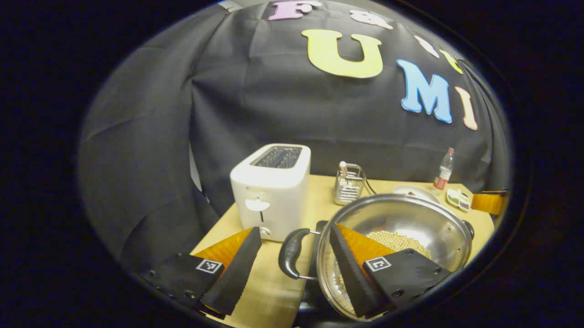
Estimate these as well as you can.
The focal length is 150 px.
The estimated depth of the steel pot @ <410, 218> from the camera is 8.5 in.
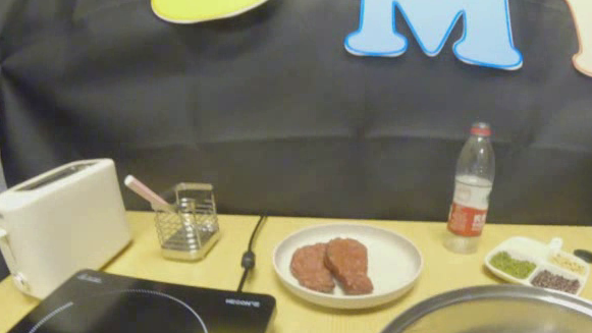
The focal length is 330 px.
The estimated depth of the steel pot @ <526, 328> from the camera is 8.7 in.
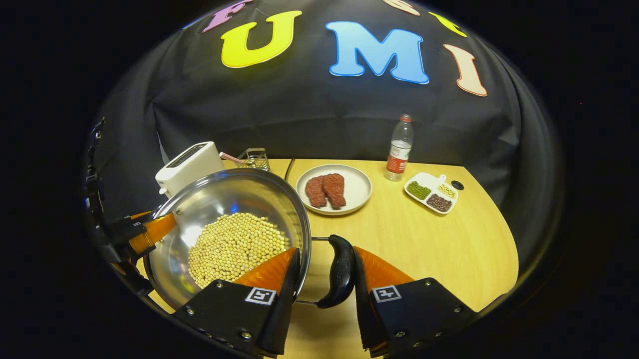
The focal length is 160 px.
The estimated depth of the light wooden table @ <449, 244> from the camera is 10.0 in.
